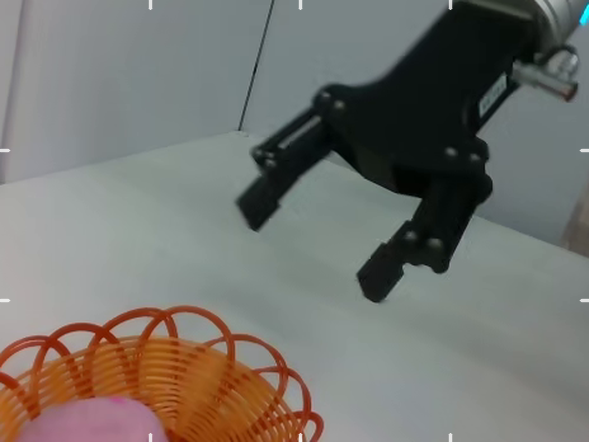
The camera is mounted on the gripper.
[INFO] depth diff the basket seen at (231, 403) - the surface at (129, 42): -11 inches.
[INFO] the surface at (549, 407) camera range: 19 inches.
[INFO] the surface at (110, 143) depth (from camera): 26 inches.
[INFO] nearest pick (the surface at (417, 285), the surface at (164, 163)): The surface at (417, 285).
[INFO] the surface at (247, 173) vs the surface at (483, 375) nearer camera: The surface at (483, 375).
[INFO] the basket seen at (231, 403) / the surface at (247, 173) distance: 16 inches.
